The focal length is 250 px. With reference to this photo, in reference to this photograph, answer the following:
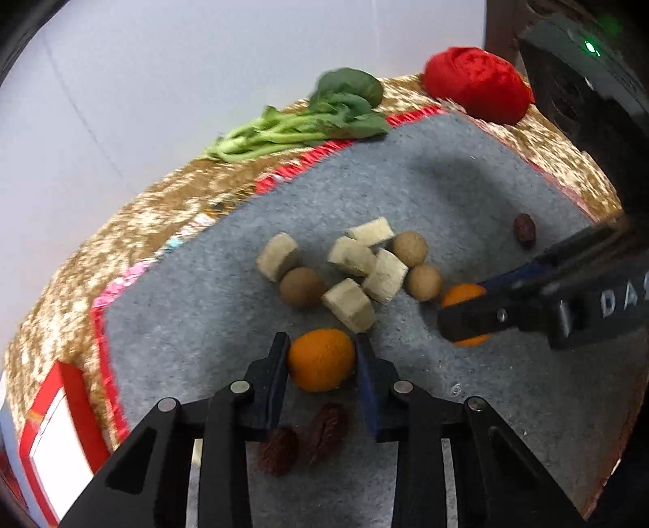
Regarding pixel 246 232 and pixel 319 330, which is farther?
pixel 246 232

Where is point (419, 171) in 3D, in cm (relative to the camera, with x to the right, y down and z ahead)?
(8.0, -8.4, 18.1)

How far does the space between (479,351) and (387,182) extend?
135 mm

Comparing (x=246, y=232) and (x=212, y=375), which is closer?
(x=212, y=375)

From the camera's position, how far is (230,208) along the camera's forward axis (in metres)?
0.175

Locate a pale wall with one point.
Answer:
(162,61)

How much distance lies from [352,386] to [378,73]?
0.413 metres

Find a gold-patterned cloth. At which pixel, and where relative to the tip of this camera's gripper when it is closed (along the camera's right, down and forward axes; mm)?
(134,227), offset (-184, -81, 62)

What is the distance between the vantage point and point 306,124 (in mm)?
197

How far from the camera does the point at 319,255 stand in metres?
0.157

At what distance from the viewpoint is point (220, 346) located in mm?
132

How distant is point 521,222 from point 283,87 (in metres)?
0.295

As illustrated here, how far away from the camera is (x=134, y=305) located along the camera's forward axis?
0.144 metres

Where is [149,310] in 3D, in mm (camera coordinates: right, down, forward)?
(-119, 25, 143)

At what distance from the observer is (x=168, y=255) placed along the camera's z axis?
161 millimetres

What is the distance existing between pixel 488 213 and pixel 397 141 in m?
0.099

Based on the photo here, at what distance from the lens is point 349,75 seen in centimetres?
17.9

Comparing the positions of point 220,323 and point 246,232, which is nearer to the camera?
point 220,323

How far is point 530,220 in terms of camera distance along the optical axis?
14.0 centimetres
